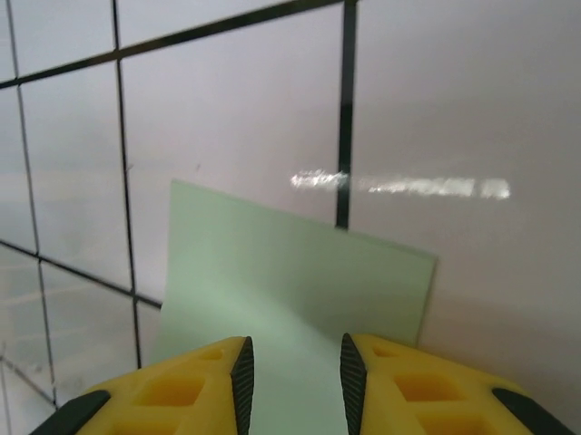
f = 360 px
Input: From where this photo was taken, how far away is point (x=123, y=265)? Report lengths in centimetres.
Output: 15.9 centimetres.
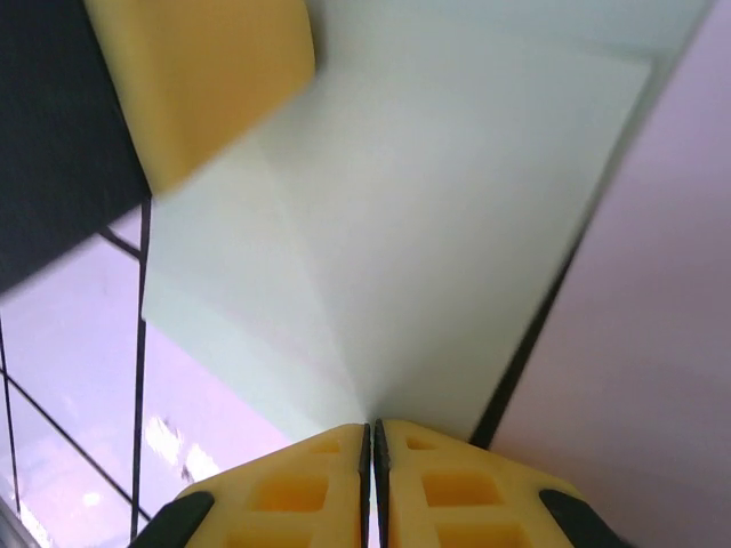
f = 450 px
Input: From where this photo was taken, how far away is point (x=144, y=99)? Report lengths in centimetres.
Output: 5.4 centimetres.
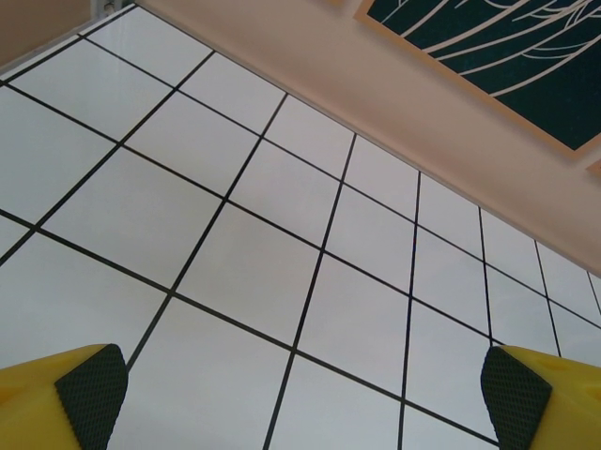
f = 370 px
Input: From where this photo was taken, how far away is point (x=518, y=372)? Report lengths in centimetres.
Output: 7.9 centimetres.
